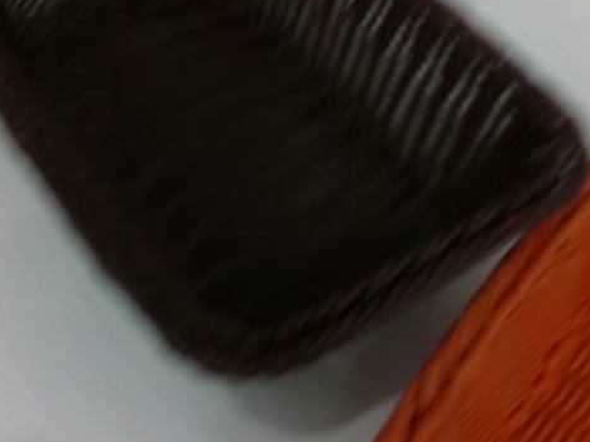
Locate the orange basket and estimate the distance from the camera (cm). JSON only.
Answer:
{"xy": [564, 374], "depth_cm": 33.9}

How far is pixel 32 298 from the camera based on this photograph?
0.350 metres

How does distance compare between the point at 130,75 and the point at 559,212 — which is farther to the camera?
the point at 130,75

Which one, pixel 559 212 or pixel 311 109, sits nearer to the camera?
pixel 559 212

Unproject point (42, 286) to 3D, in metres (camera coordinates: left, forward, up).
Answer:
(0.115, 0.353, -0.030)

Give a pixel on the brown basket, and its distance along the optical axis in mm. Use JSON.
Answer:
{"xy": [236, 147], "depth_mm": 396}

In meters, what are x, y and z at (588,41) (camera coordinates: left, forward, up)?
(-0.172, 0.447, 0.106)

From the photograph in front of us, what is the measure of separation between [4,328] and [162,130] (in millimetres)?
124

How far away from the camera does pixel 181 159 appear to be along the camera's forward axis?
0.388 m

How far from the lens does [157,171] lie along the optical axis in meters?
0.383

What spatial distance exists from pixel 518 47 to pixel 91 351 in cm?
28.7

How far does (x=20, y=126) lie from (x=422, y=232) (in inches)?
7.56

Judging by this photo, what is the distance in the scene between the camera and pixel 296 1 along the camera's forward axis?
416 millimetres

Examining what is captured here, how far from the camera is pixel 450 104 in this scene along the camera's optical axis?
1.196 feet

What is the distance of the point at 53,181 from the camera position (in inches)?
11.82

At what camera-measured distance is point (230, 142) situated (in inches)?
15.65

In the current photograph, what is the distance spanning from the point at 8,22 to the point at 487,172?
25.8 centimetres

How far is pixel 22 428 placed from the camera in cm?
32.2
